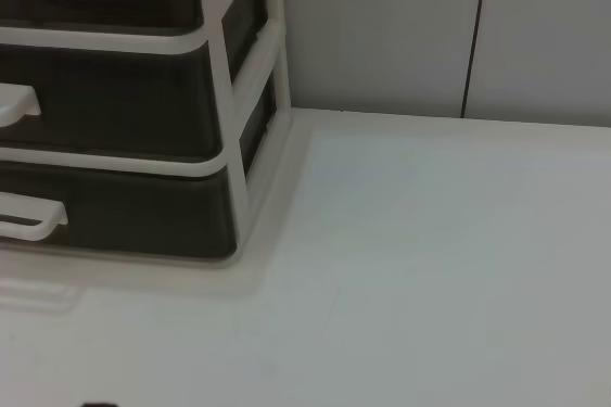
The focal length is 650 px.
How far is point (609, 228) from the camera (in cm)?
53.6
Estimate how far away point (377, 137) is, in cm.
62.7
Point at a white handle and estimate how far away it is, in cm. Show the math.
Position in the image: (45, 211)
Edge pixels: (28, 239), (35, 198)
Span in the image = √((35 - 28)² + (239 - 198)²) = 42 px
Physical span ≈ 3.1 cm
Distance = focal length · physical span / span in the image = 650 · 3.1 / 42 = 48.0 cm
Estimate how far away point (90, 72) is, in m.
0.408
